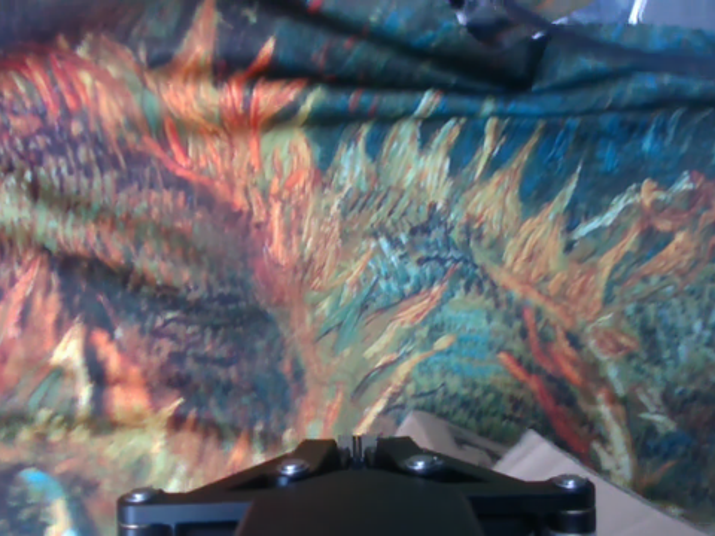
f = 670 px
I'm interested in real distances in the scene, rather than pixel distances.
dist the spot at (706, 435) to the spot at (520, 273)?
~19.7 cm.
What's the distance to the spot at (340, 372) from the camera position?
~47.1 cm.
As seen in the photo, which lies farther from the camera: the spot at (615, 82) or the spot at (706, 435)?
The spot at (706, 435).
For this image, determine the depth of the spot at (399, 230).
~46.4 cm.
